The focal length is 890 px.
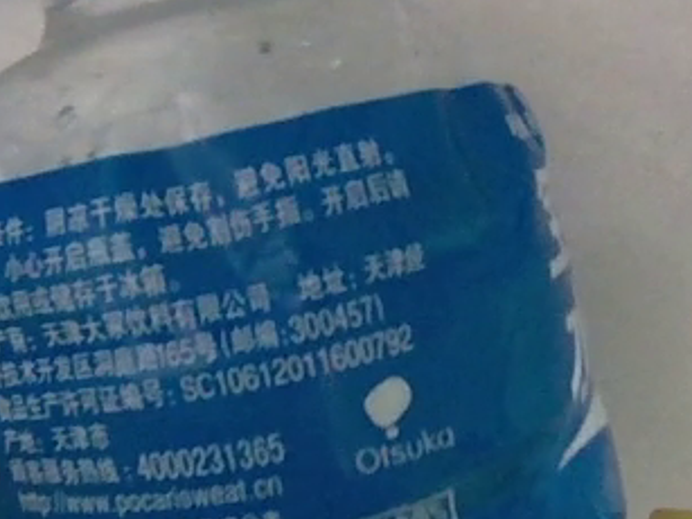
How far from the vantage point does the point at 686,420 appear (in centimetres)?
12.1

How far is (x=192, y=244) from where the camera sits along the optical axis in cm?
6.3

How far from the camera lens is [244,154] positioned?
6.5 cm

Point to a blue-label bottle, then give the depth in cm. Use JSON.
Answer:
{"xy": [267, 414], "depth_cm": 6.4}

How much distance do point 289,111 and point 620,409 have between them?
0.075m

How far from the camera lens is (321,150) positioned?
0.217ft

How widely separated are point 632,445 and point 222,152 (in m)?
0.082

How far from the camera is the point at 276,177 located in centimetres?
6.5

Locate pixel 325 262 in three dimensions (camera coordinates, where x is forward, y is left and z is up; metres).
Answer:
(0.064, 0.002, 0.000)

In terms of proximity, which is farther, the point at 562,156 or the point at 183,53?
the point at 562,156

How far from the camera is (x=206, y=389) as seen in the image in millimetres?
64

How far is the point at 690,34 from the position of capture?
11.1 centimetres

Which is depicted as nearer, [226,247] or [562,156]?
[226,247]

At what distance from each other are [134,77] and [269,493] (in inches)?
1.33

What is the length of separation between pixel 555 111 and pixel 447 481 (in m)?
0.061

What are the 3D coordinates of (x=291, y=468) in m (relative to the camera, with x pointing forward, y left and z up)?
(0.065, 0.004, -0.015)

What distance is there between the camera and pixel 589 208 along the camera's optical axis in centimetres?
11.7
